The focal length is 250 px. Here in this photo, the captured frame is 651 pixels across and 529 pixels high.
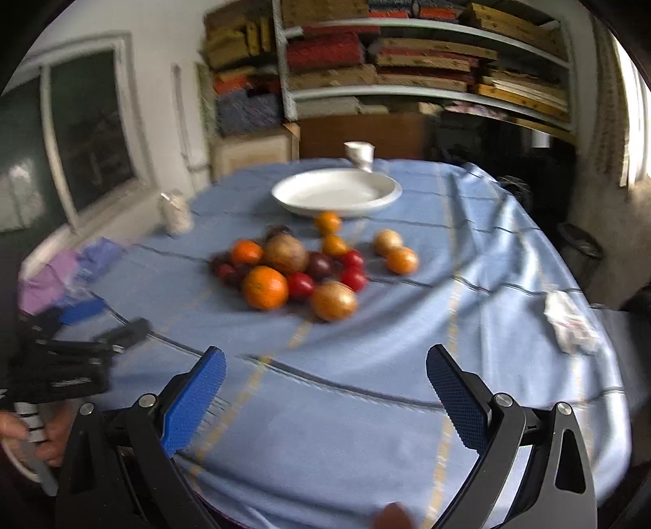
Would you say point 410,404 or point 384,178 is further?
point 384,178

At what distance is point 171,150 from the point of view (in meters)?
1.246

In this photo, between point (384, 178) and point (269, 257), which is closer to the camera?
point (269, 257)

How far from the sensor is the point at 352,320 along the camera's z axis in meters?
0.254

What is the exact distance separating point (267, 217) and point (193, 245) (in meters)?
0.157

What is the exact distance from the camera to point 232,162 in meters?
1.530

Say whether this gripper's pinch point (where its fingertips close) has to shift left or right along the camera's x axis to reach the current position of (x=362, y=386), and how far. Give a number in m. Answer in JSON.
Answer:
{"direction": "right", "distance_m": 0.027}

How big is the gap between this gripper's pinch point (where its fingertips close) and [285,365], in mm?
82

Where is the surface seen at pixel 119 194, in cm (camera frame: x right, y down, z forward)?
(-122.8, -49.1, 104.0)

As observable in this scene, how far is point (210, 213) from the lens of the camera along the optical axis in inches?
21.59

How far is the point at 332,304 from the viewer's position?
9.56 inches

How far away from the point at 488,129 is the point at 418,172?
85.1cm

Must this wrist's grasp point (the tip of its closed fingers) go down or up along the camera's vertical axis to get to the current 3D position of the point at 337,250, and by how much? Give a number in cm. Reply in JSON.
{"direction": "up", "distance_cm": 7.1}

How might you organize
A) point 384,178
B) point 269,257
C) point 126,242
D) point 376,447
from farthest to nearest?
point 126,242, point 384,178, point 269,257, point 376,447

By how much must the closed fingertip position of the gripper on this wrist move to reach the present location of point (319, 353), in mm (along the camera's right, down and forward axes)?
(-8, 29, 80)

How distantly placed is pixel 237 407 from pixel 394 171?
707mm

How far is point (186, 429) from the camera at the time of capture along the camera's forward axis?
6.5cm

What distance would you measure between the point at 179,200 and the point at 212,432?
0.469 meters

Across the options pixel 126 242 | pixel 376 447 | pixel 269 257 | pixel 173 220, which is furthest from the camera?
pixel 126 242

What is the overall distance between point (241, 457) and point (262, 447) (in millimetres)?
18

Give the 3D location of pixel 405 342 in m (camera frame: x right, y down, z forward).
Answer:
(0.073, 0.060, 0.220)

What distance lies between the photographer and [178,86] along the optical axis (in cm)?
106.8

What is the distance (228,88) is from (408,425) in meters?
2.070

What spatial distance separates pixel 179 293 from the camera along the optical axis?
31.6 cm

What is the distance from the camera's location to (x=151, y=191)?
3.940 ft

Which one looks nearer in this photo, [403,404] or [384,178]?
[403,404]

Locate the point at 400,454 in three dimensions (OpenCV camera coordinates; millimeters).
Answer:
(51, 122, 136)
